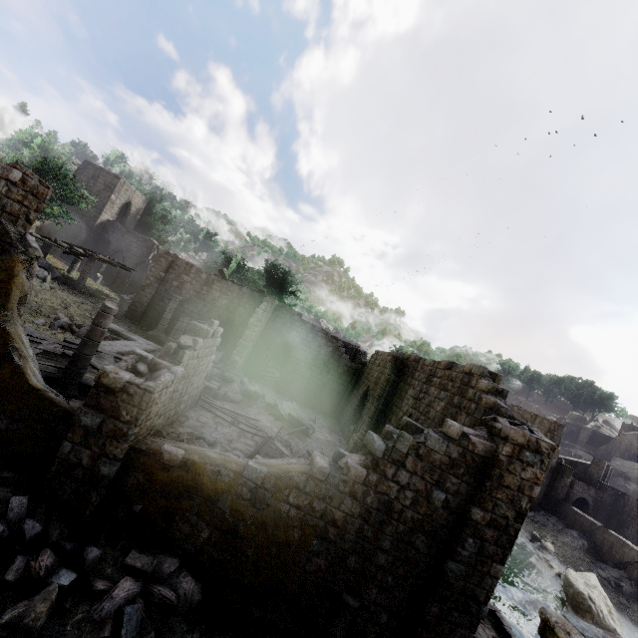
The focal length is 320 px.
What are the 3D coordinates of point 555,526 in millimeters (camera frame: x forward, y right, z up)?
(34281, 25443, -22336)

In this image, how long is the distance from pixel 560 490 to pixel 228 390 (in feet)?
139

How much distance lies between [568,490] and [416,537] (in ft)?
143

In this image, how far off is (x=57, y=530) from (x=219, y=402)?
10.4 metres

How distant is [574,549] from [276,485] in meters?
39.3

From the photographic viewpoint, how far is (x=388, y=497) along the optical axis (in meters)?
8.23

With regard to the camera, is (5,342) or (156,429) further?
(156,429)

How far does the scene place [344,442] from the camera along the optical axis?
71.6ft

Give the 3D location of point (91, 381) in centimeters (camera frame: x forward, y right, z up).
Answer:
(1180, -843, -231)

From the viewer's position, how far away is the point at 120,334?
21.1m

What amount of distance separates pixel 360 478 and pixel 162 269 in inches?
986

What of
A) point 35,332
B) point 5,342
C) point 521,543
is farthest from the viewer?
point 521,543

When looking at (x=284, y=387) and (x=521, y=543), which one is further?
(x=521, y=543)

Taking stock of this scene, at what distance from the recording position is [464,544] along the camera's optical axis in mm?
7945

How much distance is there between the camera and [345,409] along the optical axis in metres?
26.0

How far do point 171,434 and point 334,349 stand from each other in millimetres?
18088

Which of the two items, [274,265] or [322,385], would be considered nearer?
[322,385]

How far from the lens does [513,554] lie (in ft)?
96.3

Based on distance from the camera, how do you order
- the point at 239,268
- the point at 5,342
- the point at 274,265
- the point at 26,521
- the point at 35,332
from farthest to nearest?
the point at 274,265
the point at 239,268
the point at 35,332
the point at 5,342
the point at 26,521

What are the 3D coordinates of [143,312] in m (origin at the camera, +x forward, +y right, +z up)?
(26.88, -14.82, 0.55)

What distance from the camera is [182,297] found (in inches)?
1080

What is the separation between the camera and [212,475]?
8000mm

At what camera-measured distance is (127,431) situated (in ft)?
24.6
